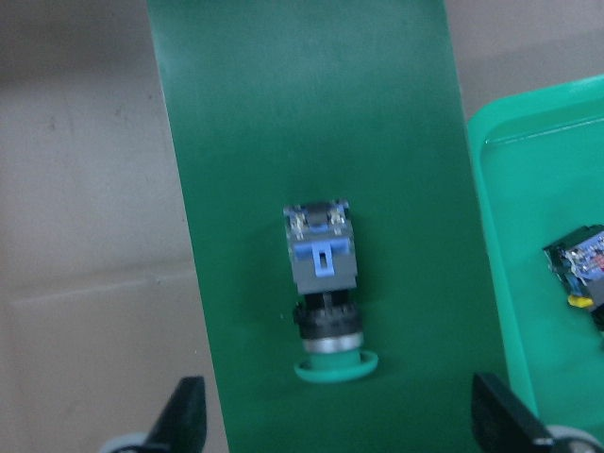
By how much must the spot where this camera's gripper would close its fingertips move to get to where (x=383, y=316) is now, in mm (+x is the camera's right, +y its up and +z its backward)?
(28, 13, -61)

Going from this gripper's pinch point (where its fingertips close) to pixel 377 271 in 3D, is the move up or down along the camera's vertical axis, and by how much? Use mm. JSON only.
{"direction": "up", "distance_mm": 36}

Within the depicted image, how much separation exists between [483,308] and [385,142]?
0.10 meters

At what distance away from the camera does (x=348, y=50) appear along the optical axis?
217 millimetres

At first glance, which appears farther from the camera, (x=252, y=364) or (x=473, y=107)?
(x=473, y=107)

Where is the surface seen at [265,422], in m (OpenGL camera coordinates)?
(-0.021, -0.101, -0.222)

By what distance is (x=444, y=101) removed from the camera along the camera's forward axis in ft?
0.71

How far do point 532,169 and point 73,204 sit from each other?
0.31 meters

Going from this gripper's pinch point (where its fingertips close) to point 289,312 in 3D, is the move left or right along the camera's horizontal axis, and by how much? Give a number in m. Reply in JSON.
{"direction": "left", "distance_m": 0.020}

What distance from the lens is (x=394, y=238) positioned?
219mm

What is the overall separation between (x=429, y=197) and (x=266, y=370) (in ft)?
0.39

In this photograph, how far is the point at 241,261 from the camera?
0.22 meters

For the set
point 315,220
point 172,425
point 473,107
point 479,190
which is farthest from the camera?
point 473,107

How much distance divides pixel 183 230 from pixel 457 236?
0.17 m

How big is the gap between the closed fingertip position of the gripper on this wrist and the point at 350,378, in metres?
0.05

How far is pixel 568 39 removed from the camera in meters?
0.29

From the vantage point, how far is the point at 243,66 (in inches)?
8.55

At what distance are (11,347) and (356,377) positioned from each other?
0.24m

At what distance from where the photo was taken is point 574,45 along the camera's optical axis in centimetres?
28.8

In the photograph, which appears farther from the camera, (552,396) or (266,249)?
(552,396)

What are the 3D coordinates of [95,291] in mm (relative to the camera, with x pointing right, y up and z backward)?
(-143, -46, -295)

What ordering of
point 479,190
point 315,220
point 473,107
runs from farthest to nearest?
1. point 473,107
2. point 479,190
3. point 315,220

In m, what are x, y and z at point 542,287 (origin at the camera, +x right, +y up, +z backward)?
(0.156, -0.042, -0.289)

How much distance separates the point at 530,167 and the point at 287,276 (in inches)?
7.18

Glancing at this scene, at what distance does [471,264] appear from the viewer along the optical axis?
220mm

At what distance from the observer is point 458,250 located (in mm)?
219

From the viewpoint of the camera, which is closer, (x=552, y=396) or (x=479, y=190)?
(x=479, y=190)
